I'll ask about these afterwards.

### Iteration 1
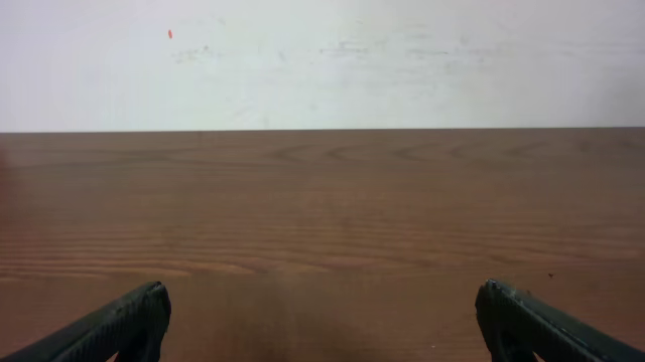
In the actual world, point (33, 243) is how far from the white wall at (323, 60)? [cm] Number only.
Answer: 44.9
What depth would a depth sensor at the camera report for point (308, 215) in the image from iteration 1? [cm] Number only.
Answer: 39.2

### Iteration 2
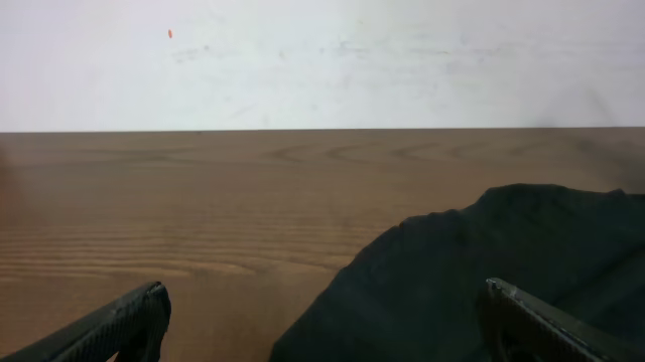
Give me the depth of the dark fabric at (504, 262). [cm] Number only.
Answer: 32.8
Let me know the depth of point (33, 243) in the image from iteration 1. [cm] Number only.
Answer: 34.4

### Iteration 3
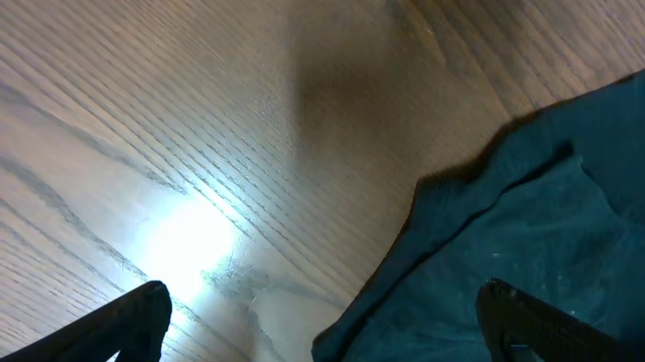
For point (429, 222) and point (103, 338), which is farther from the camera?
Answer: point (429, 222)
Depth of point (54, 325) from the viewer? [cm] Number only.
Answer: 23.4
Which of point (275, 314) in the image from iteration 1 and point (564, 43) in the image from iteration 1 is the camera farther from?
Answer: point (564, 43) in the image from iteration 1

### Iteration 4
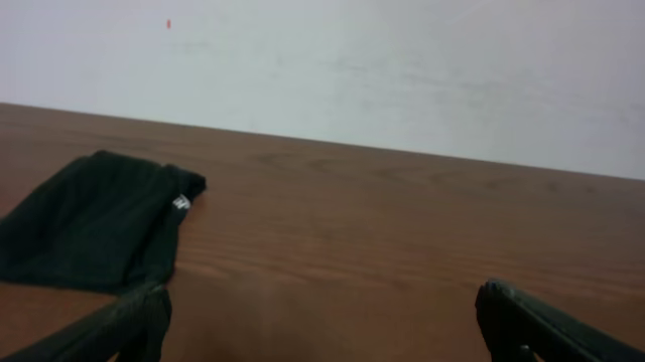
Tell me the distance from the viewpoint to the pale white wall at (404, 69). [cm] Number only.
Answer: 56.7
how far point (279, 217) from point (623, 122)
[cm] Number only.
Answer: 71.9
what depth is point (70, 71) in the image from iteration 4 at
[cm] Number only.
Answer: 53.6
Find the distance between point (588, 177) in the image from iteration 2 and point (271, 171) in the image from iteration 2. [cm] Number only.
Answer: 46.5
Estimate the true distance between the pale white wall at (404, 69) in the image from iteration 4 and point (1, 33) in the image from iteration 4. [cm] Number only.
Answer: 64.3
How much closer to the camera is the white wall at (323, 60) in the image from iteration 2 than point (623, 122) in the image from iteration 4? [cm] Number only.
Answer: 11.3
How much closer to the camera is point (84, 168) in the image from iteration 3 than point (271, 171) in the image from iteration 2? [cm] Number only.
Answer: 26.2
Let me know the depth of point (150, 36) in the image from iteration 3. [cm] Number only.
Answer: 20.5
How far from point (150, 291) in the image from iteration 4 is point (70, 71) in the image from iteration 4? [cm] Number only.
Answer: 62.4
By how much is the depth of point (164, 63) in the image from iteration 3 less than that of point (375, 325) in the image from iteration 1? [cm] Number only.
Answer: 6.2
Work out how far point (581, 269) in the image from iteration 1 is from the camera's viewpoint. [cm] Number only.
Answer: 32.5
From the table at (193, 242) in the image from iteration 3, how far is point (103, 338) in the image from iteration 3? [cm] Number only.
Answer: 17.2
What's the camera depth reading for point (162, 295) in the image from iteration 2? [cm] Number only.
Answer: 9.2
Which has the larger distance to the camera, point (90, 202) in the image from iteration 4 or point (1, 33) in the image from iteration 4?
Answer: point (1, 33) in the image from iteration 4
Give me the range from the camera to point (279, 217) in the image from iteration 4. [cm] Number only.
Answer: 40.1
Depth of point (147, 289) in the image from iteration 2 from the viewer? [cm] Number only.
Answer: 8.5
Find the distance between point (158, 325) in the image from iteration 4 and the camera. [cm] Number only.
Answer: 8.9
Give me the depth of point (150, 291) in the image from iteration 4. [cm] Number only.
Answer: 8.6
